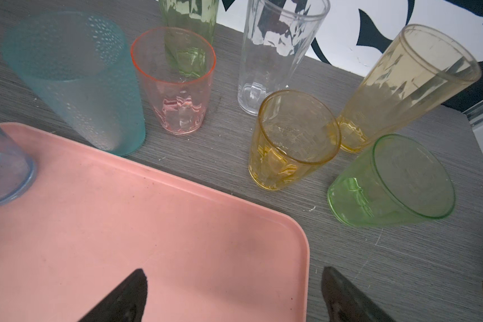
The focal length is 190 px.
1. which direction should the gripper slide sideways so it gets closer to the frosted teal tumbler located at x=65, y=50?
left
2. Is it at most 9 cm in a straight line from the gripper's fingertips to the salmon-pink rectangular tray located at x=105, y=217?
no
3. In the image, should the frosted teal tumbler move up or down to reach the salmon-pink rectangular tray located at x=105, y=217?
down
